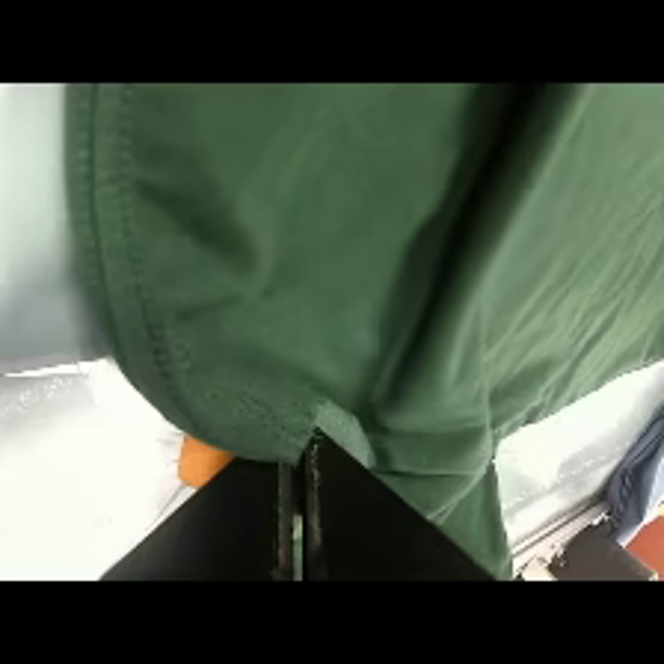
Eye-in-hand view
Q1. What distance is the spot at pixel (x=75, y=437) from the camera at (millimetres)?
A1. It's roughly 155 millimetres from the lens.

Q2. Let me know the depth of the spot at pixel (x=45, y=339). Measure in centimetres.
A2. Roughly 13.6 centimetres.

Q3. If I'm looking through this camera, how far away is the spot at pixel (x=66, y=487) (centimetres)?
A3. Close to 16.3 centimetres.

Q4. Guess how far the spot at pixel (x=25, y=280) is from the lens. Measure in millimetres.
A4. About 126 millimetres.

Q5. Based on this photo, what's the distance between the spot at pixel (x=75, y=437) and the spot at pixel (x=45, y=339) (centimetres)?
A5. Approximately 2.9 centimetres.

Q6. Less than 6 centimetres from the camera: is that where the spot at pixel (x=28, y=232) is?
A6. No

